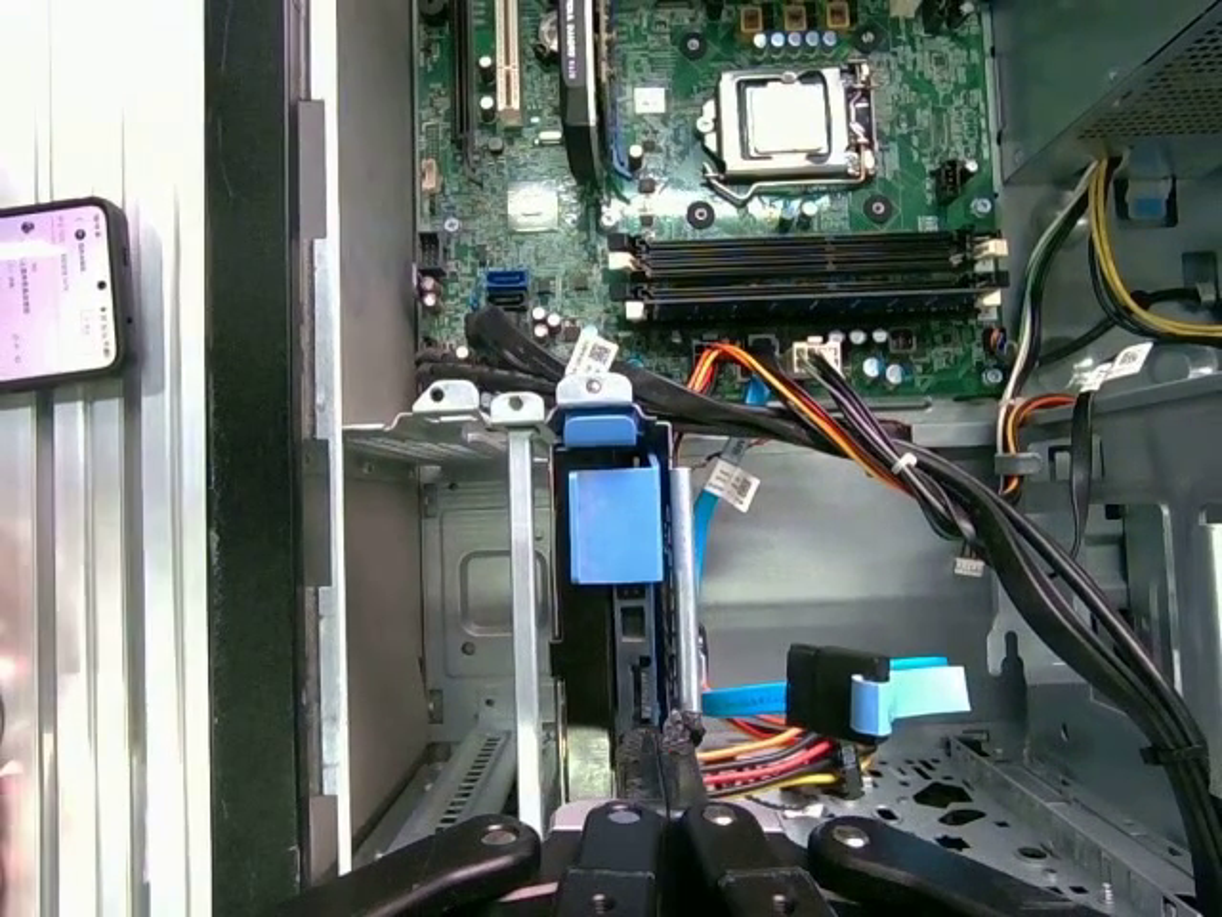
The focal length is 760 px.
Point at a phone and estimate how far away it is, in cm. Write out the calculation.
Position in the image: (65, 256)
Edges: (65, 201), (65, 381)
Apparent span = 381 - 201 = 180 px
Real span ~ 7.9 cm
Distance from the camera = focal length * real span / apparent span = 760 * 7.9 / 180 = 33.4 cm
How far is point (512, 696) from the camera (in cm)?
32.4
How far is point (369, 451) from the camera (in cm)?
24.9
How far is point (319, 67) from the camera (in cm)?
16.9
